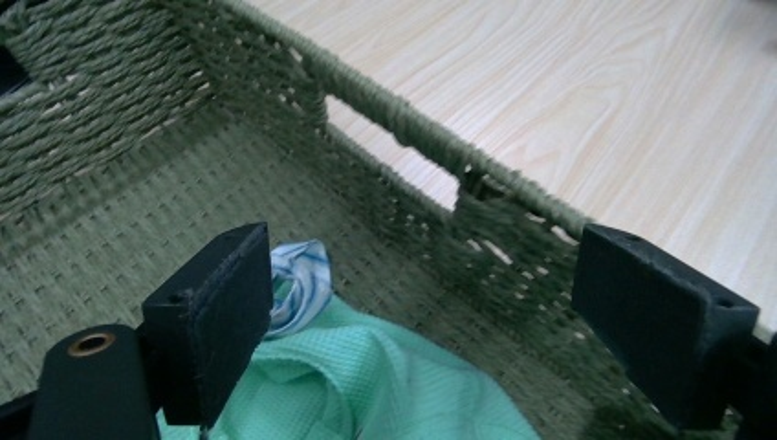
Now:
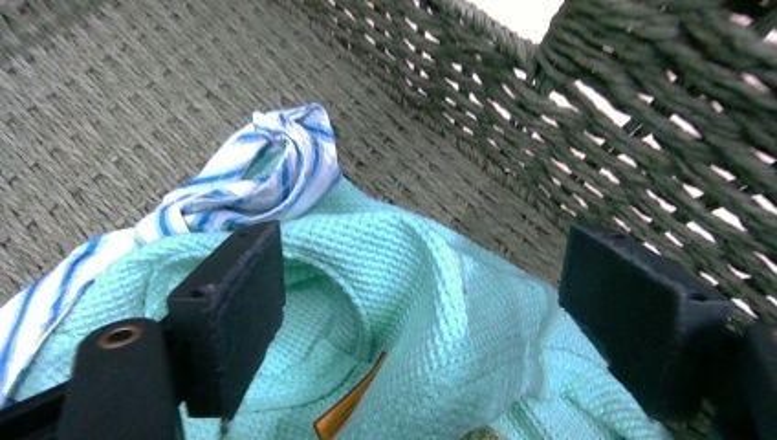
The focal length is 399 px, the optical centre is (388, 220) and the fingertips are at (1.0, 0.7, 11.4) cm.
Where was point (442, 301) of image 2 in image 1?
[393, 388]
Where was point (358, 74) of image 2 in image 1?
[346, 213]
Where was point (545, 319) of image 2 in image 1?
[478, 401]
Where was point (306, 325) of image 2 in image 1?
[306, 411]
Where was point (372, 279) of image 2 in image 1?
[351, 373]
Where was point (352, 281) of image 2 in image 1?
[337, 375]
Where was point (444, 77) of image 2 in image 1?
[404, 219]
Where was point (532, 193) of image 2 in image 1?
[477, 301]
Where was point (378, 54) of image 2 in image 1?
[360, 198]
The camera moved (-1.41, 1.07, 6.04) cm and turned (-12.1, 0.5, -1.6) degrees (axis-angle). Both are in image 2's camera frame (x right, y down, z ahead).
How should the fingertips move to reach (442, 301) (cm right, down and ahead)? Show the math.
Same point in image 1: (393, 388)
Lens distortion: small
Corrected for the turn = (393, 388) rotated by (12.1, -0.5, 1.6) degrees = (386, 296)
Parallax in x = 386 - 442 = -56 px
Pixels from centre = 386 - 388 = -2 px
Depth = (focal length * move right - pixels from centre * move ahead) / parallax = (399 * (-1.41) - (-2) * 6.04) / (-56) = (-562.59 - (-12.08)) / (-56) = -550.51 / (-56) = 9.8 cm
Right of the camera = (x - centre x) * depth / focal length = (442 - 388) * 9.8 / 399 = 1.3 cm
Down from the camera = (y - centre y) * depth / focal length = (301 - 220) * 9.8 / 399 = 2.0 cm
From the fingertips = (right, down, depth) - fingertips = (1.3, 2.0, 9.8) - (1.0, 0.7, 11.4) = (0.3, 1.3, -1.6) cm
Between the fingers? yes
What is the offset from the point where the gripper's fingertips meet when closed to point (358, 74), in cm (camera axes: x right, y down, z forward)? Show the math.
Same point in image 1: (346, 213)
Lens distortion: small
Corrected for the turn = (346, 213) rotated by (12.1, -0.5, 1.6) degrees = (343, 126)
Parallax in y = 126 - 74 = 52 px
Pixels from centre = 126 - 220 = -94 px
Depth = (focal length * move down - pixels from centre * move ahead) / parallax = (399 * 1.07 - (-94) * 6.04) / 52 = (426.93 - (-567.76)) / 52 = 994.69 / 52 = 19.1 cm
Right of the camera = (x - centre x) * depth / focal length = (358 - 388) * 19.1 / 399 = -1.4 cm
Down from the camera = (y - centre y) * depth / focal length = (74 - 220) * 19.1 / 399 = -7.0 cm
From the fingertips = (right, down, depth) - fingertips = (-1.4, -7.0, 19.1) - (1.0, 0.7, 11.4) = (-2.4, -7.7, 7.7) cm
Between the fingers? no
